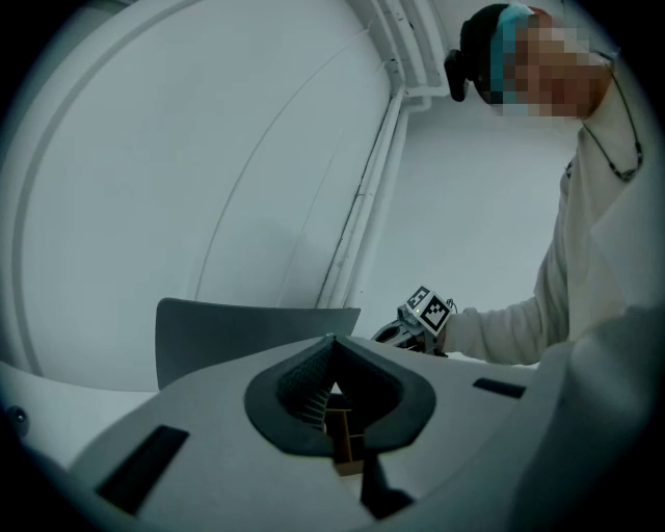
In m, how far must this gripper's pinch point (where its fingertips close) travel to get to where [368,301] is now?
0.91

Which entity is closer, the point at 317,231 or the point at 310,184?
the point at 310,184

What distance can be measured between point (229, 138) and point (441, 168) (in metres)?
1.32

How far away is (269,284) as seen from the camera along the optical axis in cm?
50.2

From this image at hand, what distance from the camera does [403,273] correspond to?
92.2 centimetres

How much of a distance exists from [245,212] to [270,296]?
0.942ft

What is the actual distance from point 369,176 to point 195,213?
2.532 feet

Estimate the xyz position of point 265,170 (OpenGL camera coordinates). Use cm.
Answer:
(-19.2, 26.5, -38.7)

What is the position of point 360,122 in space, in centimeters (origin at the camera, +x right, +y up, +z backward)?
(14.1, 75.4, -65.6)

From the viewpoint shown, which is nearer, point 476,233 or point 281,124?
point 281,124

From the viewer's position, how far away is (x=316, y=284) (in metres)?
0.70

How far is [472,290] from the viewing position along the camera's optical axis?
2.346 ft

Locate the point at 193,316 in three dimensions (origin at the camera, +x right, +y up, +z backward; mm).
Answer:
(-258, -97, -226)

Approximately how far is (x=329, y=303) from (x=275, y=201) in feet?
1.55

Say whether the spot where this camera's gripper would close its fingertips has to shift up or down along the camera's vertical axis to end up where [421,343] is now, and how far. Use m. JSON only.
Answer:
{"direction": "down", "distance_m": 0.110}

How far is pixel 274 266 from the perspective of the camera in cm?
50.3

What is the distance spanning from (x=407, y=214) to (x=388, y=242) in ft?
0.80

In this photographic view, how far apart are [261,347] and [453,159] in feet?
5.31

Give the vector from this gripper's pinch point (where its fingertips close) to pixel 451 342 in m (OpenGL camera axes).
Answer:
(0.241, -0.111, -0.155)

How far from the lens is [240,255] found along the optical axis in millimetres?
398

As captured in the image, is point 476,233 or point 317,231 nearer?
point 317,231

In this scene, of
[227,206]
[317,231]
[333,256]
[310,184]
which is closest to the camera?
[227,206]

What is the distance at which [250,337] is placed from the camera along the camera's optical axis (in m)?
0.34

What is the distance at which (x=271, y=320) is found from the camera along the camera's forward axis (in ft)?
1.24

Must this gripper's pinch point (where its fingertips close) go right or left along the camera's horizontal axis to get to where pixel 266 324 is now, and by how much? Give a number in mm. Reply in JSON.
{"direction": "left", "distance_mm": 178}

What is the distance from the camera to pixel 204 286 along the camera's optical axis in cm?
33.2

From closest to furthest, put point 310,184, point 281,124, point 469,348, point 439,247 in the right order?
point 469,348, point 281,124, point 310,184, point 439,247
